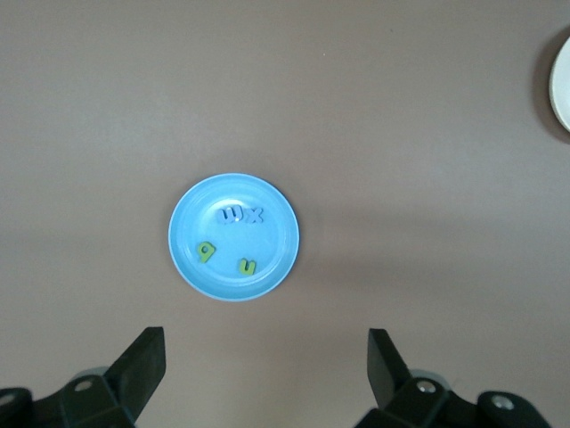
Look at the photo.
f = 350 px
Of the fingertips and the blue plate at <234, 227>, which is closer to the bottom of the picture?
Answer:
The fingertips.
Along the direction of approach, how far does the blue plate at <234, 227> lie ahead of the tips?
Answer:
38.6 centimetres.
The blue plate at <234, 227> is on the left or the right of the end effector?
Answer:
Left.
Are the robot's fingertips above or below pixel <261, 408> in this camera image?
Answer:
Above.
